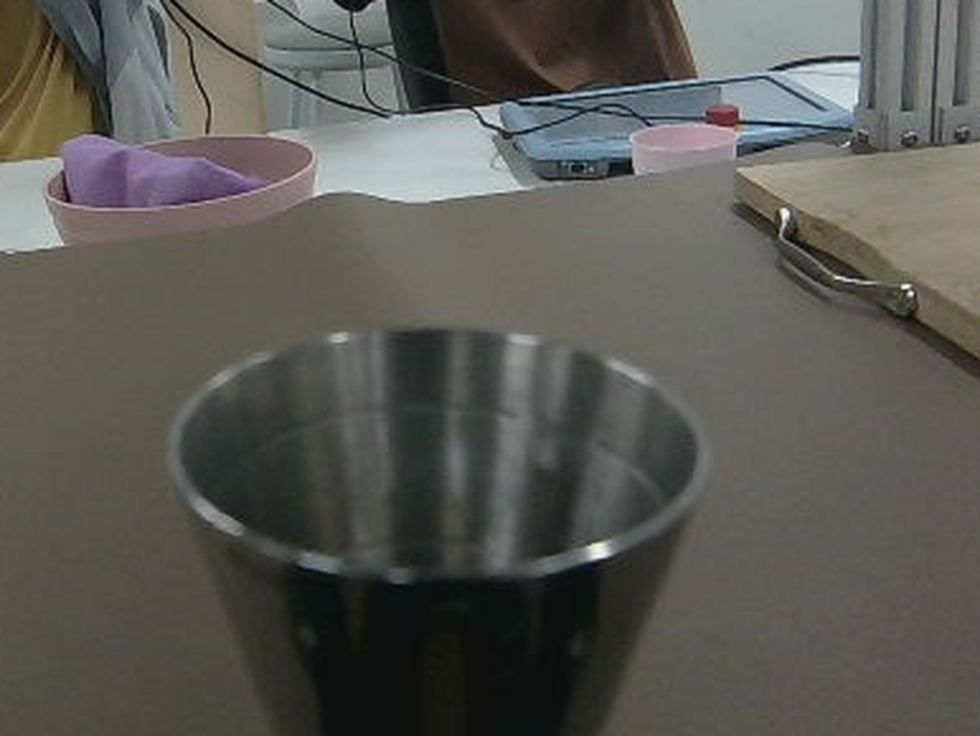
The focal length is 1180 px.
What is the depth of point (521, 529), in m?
0.19
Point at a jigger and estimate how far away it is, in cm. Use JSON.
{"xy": [437, 516], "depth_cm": 19.5}
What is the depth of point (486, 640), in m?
0.14
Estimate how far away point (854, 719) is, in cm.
27.3
